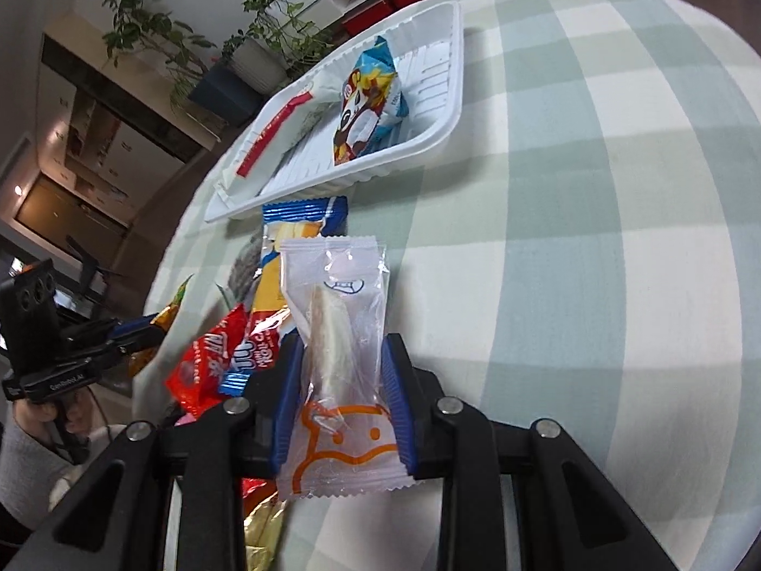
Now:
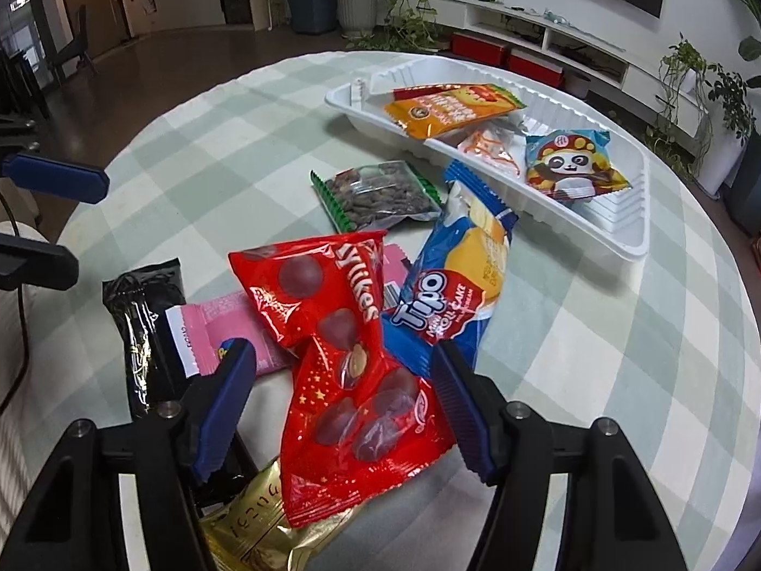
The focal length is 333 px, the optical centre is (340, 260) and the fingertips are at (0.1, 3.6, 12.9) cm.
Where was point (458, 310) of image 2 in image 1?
[264, 339]
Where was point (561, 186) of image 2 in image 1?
[352, 139]
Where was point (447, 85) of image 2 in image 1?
[263, 132]
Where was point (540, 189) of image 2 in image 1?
[340, 160]
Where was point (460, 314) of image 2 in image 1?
[269, 340]
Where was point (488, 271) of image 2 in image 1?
[280, 292]
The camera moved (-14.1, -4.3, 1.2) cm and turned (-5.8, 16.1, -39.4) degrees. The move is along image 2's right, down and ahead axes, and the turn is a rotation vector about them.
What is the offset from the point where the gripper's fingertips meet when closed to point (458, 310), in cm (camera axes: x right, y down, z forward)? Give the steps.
Match in image 1: (264, 339)
Lens distortion: small
Corrected for the turn = (264, 339) rotated by (5.8, -16.1, 39.4) degrees = (138, 207)
Disparity in x = 138 - 458 = -320 px
Pixels from centre = 138 - 340 = -202 px
Depth = (focal length * move right - pixels from centre * move ahead) / disparity = (333 * (-14.1) - (-202) * 1.2) / (-320) = (-4695.3 - (-242.4)) / (-320) = -4452.9 / (-320) = 13.9 cm
Right of the camera: about 5.2 cm
Down from the camera: about 2.2 cm
Offset = (right, down, depth) - fingertips = (5.2, 2.2, 13.9) - (0.1, 3.6, 12.9) = (5.1, -1.4, 1.0) cm
Would closing now pinch that exact spot? no
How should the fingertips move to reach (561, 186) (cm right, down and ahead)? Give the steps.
Match in image 1: (352, 139)
Lens distortion: too large to triangulate
Depth by eye: about 19.0 cm
Right of the camera: about 15.3 cm
Down from the camera: about -5.2 cm
Offset = (right, down, depth) - fingertips = (15.3, -5.2, 19.0) - (0.1, 3.6, 12.9) = (15.2, -8.8, 6.1) cm
Would closing now pinch that exact spot? no
